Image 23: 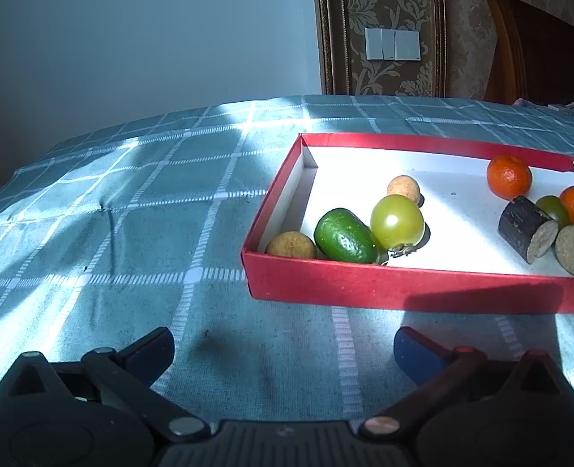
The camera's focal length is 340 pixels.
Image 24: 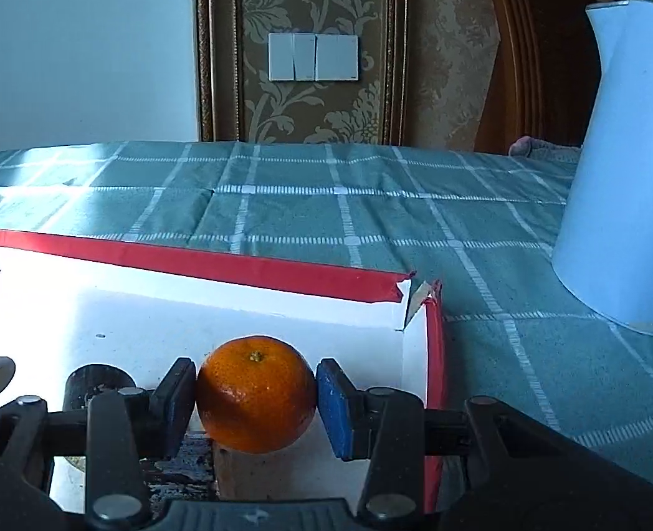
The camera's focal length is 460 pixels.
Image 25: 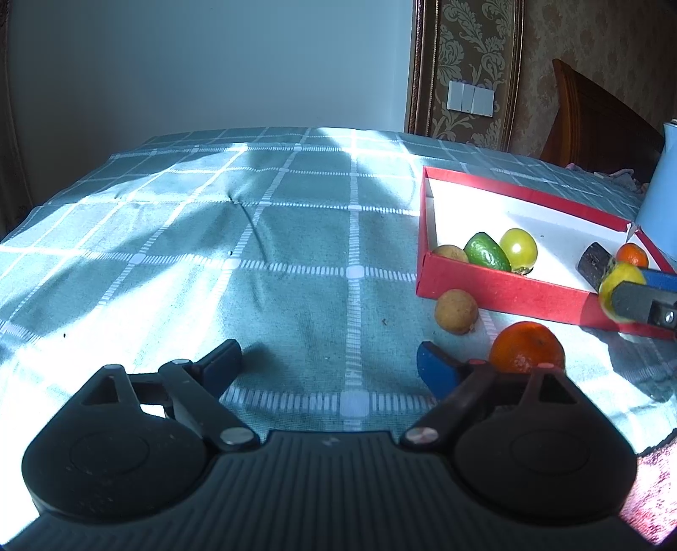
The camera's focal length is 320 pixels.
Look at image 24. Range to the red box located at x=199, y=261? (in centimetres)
26.8
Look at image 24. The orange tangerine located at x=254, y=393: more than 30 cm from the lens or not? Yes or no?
No.
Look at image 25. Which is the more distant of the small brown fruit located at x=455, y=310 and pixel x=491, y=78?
pixel x=491, y=78
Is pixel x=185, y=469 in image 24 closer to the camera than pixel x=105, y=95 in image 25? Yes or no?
Yes.
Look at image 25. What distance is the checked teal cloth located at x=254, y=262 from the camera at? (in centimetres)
22.8
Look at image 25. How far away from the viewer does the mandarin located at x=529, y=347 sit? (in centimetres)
12.9
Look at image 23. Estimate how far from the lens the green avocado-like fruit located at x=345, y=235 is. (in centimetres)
18.3
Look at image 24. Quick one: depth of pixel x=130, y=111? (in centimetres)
78.4
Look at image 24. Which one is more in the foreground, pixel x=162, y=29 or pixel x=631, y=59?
pixel x=631, y=59
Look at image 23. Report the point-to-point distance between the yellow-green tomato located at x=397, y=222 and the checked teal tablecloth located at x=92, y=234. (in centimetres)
24.9
